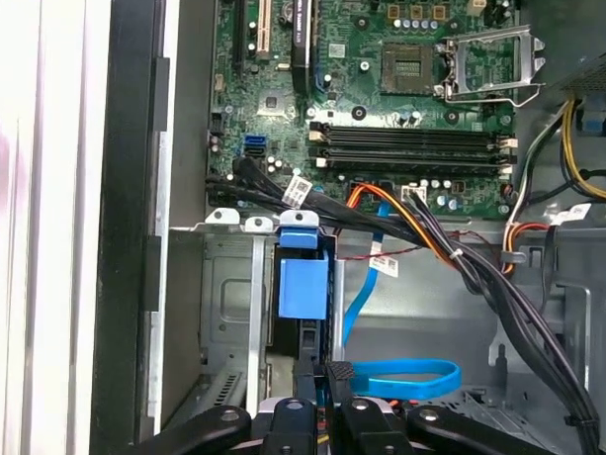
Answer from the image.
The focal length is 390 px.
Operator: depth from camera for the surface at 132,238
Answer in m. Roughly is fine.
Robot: Roughly 0.16 m
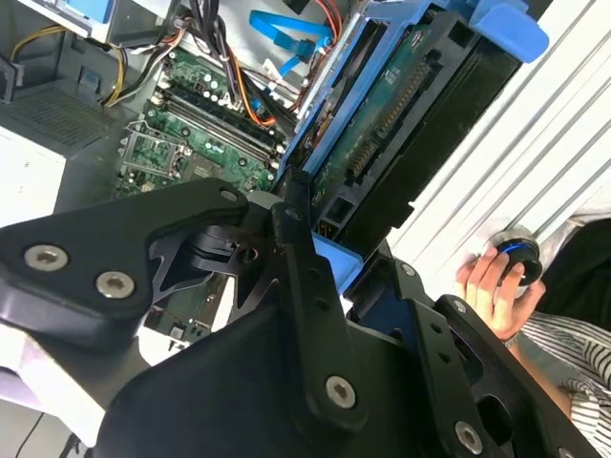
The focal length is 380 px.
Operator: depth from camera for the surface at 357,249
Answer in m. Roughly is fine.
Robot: Roughly 0.14 m
